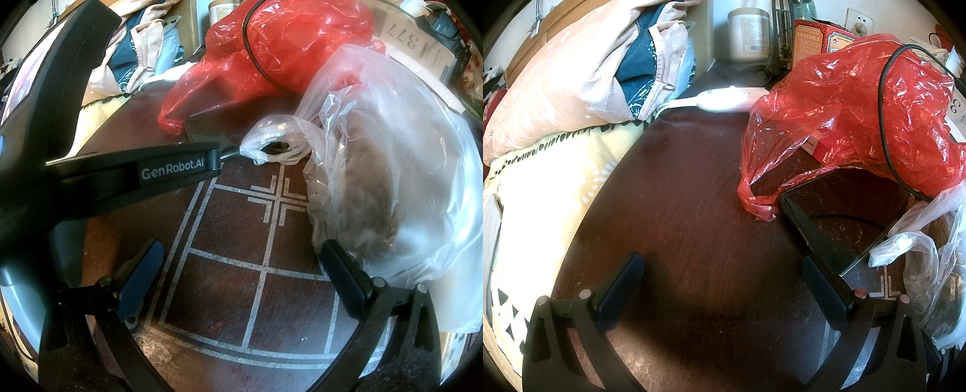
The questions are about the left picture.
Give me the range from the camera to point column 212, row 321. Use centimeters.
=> 9.1 cm
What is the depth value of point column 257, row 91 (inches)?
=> 6.8 in
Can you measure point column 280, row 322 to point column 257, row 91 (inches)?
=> 8.0 in
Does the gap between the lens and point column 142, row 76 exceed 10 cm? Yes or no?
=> yes
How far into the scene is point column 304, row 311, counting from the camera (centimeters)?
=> 9.4 cm
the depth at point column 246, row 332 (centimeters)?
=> 8.8 cm
